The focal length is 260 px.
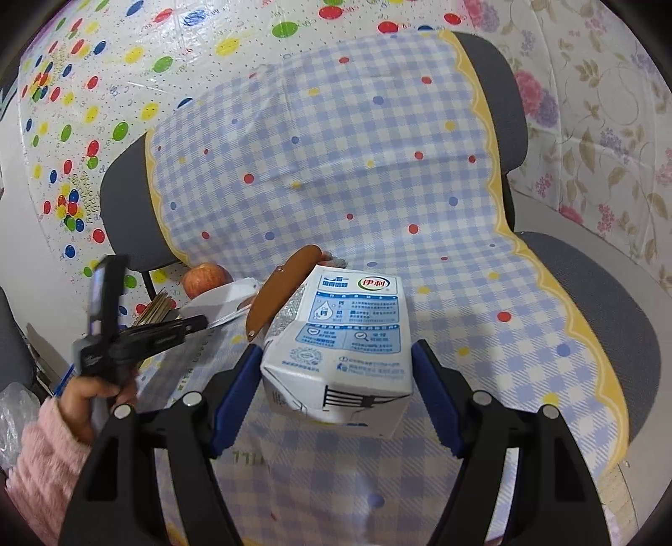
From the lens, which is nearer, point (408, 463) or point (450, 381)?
point (450, 381)

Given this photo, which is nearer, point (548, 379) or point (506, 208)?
point (548, 379)

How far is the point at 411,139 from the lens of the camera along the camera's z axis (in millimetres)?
312

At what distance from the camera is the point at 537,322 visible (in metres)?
0.190

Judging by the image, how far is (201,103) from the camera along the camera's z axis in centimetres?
30.8

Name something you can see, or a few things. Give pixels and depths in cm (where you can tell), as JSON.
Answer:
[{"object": "grey chair", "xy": [589, 301]}, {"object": "checkered cloth", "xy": [358, 175], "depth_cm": 34.6}]

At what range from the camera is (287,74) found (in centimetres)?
29.1

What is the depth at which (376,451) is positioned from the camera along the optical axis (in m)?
0.150

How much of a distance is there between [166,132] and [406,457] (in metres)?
0.556

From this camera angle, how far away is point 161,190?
364mm

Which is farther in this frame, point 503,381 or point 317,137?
point 317,137

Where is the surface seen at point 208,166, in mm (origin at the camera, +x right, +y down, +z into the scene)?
(-197, -181, 339)

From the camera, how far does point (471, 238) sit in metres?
0.347

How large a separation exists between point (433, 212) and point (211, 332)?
36.4cm

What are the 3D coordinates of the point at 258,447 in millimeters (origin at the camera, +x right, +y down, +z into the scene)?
(-60, 128, 166)

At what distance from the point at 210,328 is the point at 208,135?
29.5 cm

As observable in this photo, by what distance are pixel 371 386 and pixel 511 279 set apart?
9.84 inches

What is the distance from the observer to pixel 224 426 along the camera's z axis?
0.068 meters
